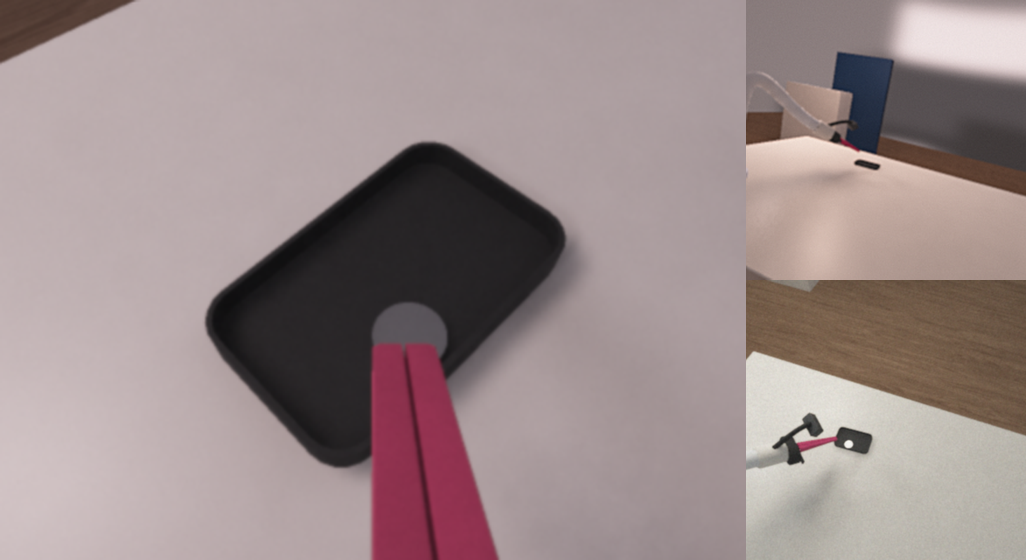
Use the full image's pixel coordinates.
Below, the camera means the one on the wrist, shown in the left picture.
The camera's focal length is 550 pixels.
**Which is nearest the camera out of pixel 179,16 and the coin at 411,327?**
the coin at 411,327

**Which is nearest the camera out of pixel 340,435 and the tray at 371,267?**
pixel 340,435

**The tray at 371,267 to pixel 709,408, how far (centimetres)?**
10.9 cm

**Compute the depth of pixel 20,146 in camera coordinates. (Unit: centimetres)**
22.2 cm

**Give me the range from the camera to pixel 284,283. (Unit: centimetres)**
18.4 cm

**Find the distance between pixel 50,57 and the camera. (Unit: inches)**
9.9 in

